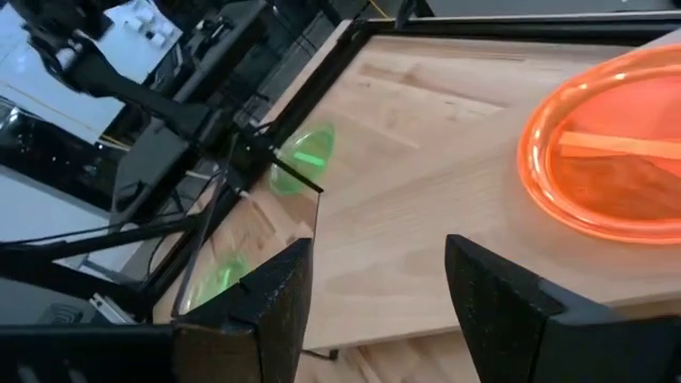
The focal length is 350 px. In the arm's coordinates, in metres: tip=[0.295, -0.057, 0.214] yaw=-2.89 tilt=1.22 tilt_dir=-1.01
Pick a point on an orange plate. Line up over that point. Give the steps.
Orange plate: at (599, 148)
Spot straight below the gripper: (548, 374)
Offset right in the picture ≈ 0.093 m
Offset up in the picture ≈ 0.140 m
Picture right, in the arm's axes = (cos(yaw), sin(yaw)) = (cos(-2.89), sin(-2.89)) = (-0.969, -0.249)
Picture up, in the arm's axes = (-sin(yaw), cos(yaw)) = (0.249, -0.969)
Move = offset right · picture right + offset up · picture up = 0.093 · (-0.969, -0.249) + 0.140 · (0.249, -0.969) = (-0.055, -0.159) m
Goal = tip + move = (0.295, -0.057) + (-0.055, -0.159) = (0.240, -0.216) m
Length of the move = √((-0.055)² + (-0.159)²) = 0.168 m
Lined up already (within 0.02 m)? 0.168 ≥ 0.02, so no
